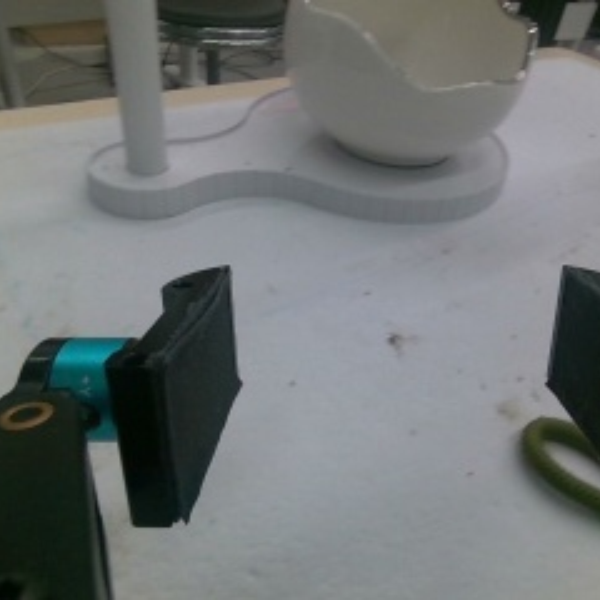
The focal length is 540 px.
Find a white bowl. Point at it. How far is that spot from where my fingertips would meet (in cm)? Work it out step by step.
Where the fingertips would meet: at (397, 330), depth ~ 11.2 cm
White bowl: at (423, 98), depth ~ 25.8 cm
Forward = object depth - fingertip depth = 25.8 - 11.2 = 14.6 cm
Right of the fingertips ~ 2.7 cm
Down from the fingertips ~ -10.2 cm
Total distance = sqrt(forward**2 + right**2 + down**2) = sqrt(14.6**2 + 2.7**2 + (-10.2)**2) = 18.0 cm
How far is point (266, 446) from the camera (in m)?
0.174
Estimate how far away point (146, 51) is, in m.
0.237
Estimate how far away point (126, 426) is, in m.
0.074
